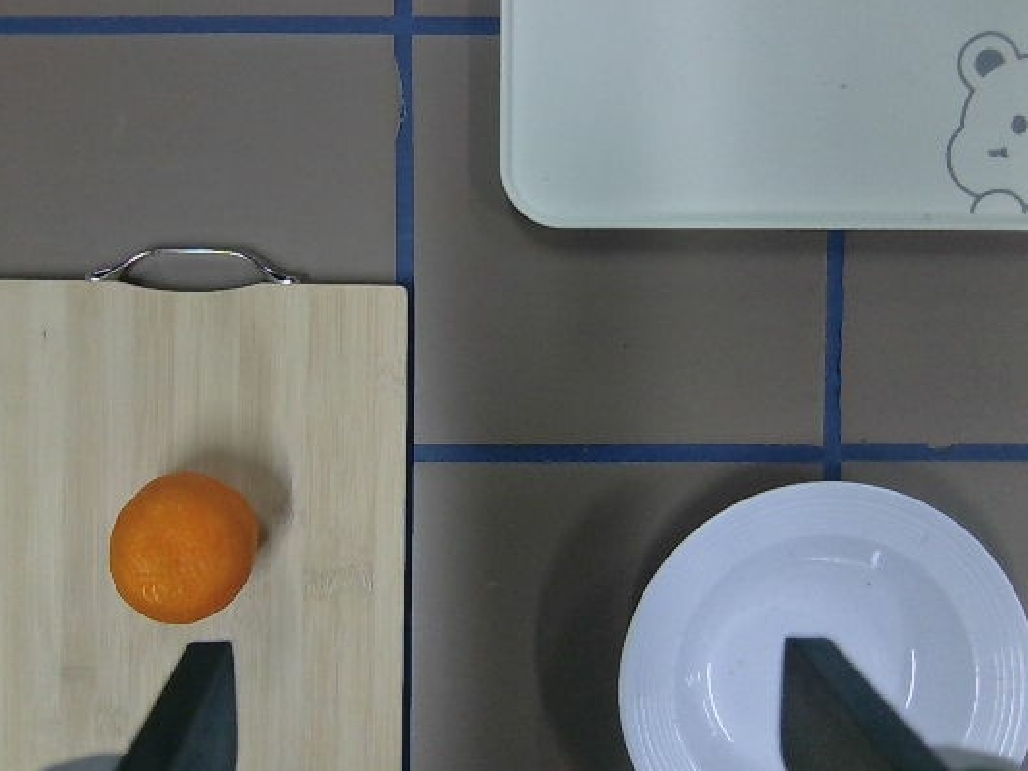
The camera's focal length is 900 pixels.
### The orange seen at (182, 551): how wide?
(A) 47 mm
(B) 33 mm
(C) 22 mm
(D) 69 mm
D

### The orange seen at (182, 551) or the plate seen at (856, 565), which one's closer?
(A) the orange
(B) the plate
A

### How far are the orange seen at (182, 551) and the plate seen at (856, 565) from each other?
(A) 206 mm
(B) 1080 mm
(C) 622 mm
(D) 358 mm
D

